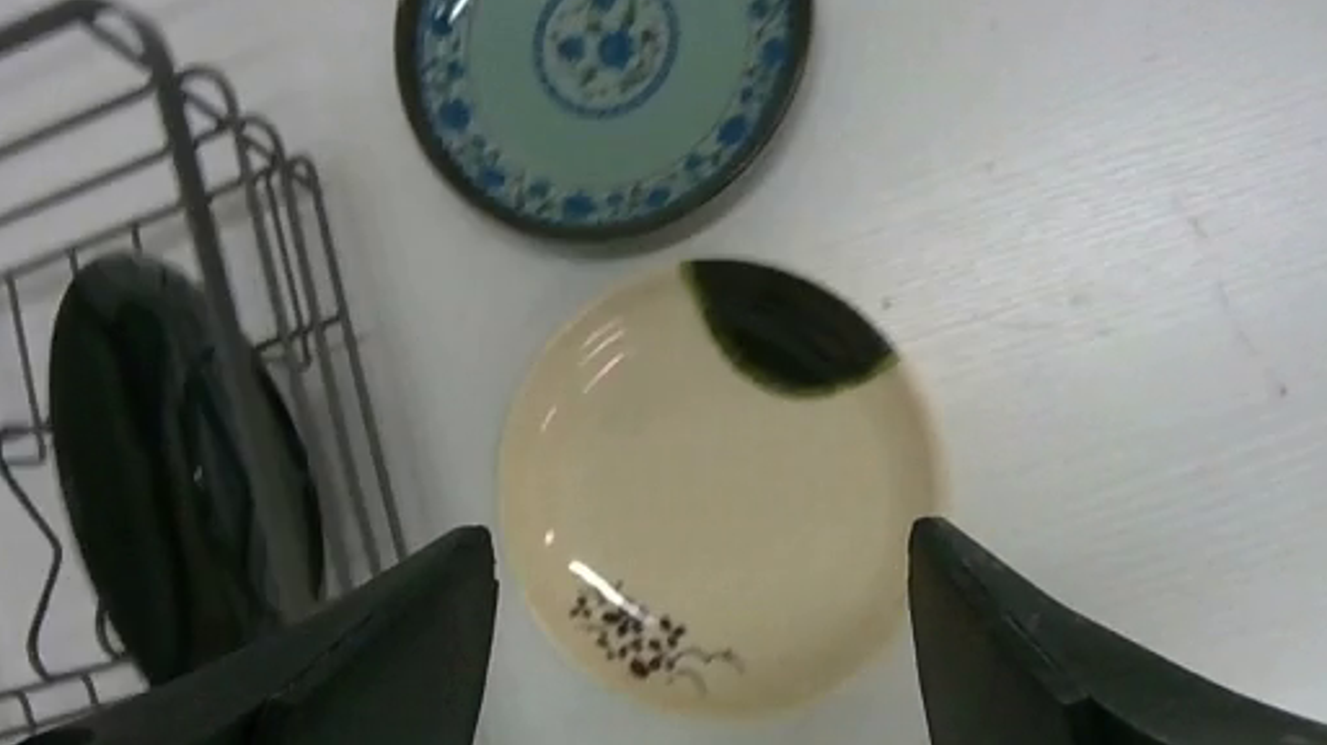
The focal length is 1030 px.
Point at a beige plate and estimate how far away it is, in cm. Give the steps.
Position in the image: (707, 526)
Edges: (634, 694), (758, 384)
Apparent size = √((758 − 634)² + (694 − 384)²) = 334 px
Physical size ≈ 11.4 cm
Distance = focal length × physical size / apparent size = 1030 × 11.4 / 334 = 35.2 cm
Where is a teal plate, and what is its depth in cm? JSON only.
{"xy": [604, 34], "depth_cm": 36.0}
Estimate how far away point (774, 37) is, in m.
0.340
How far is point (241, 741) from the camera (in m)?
0.075
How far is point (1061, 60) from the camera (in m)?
0.324
